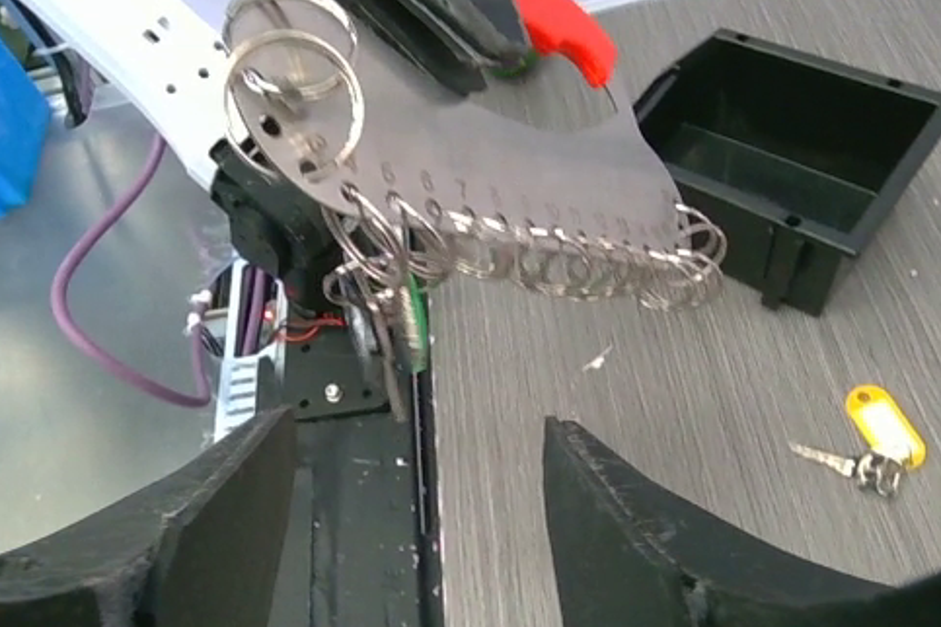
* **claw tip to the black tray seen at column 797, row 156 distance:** 0.433m
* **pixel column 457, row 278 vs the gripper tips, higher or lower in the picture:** higher
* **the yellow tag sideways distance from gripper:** right: 0.232m
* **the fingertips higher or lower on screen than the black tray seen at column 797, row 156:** lower
